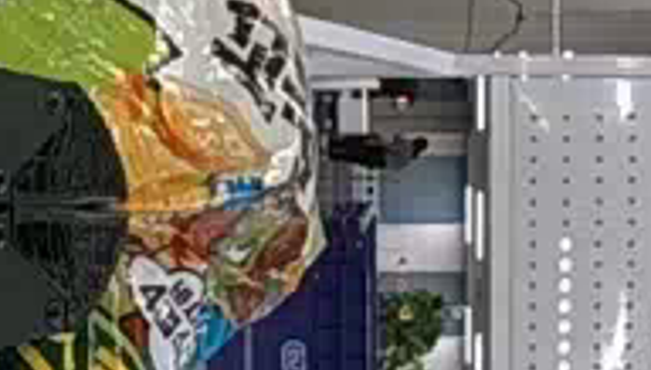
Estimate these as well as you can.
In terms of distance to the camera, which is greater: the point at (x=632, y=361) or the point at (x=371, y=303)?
The point at (x=371, y=303).

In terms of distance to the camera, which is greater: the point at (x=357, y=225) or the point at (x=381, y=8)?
The point at (x=381, y=8).

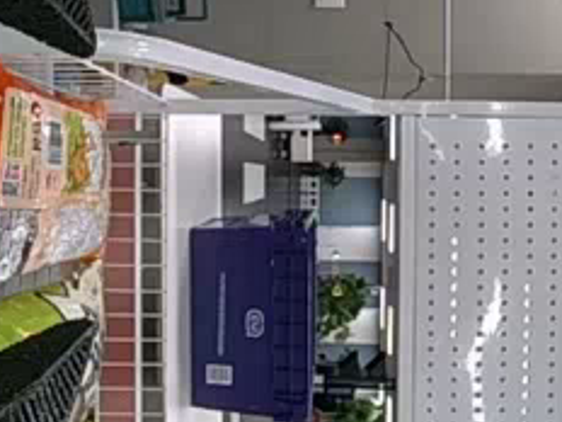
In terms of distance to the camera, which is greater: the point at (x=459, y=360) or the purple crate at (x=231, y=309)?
The purple crate at (x=231, y=309).

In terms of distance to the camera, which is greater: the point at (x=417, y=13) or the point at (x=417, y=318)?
The point at (x=417, y=13).

